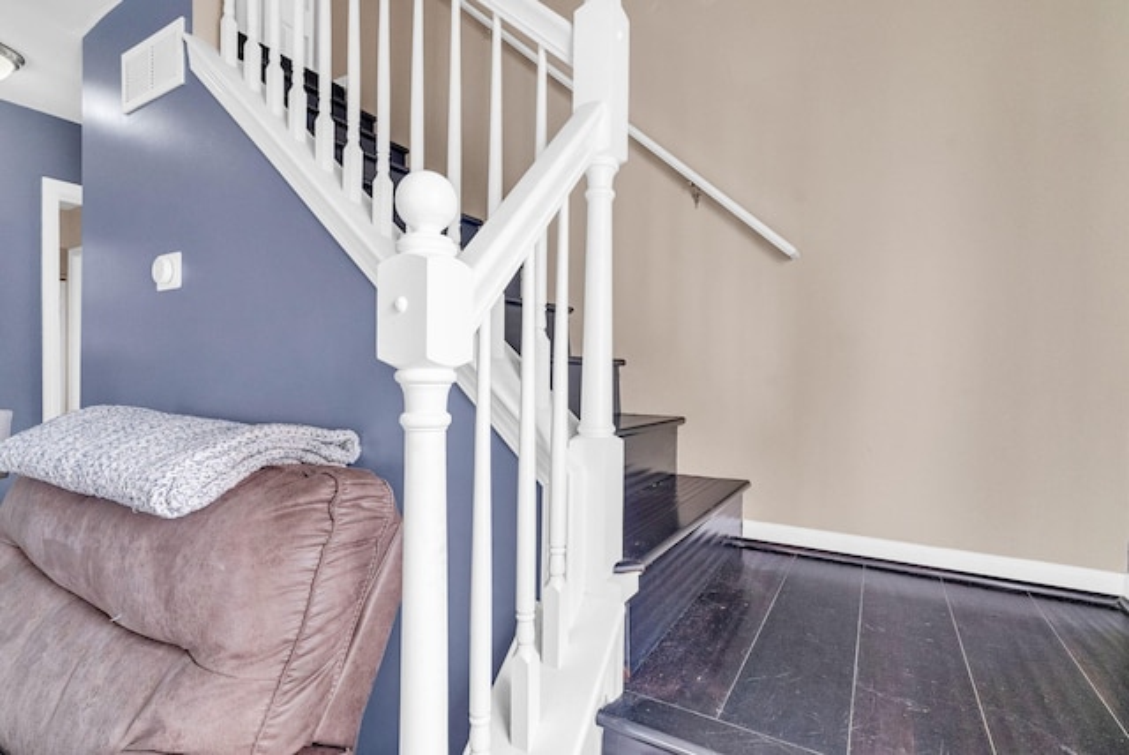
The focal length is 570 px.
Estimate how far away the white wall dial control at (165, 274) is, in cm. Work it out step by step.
Opposite edges: (166, 253), (166, 291)
Actual size ~ 10.5 cm
Size in the image = 291 - 253 = 38 px
Distance = focal length * actual size / size in the image = 570 * 10.5 / 38 = 157.5 cm
